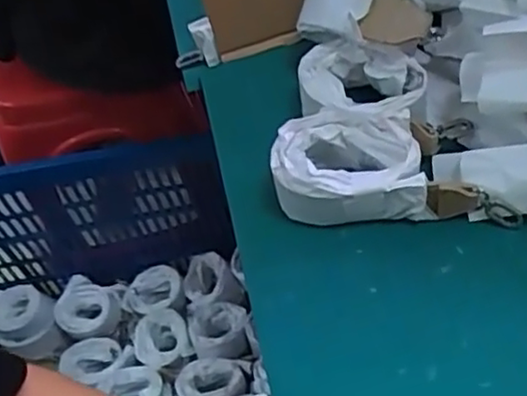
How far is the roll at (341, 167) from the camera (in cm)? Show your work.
Opposite edges: (271, 174), (425, 174)
Real size ~ 11.4 cm
Apparent size = 425 - 271 = 154 px
Focal length ~ 670 px
Distance = focal length * real size / apparent size = 670 * 11.4 / 154 = 49.6 cm
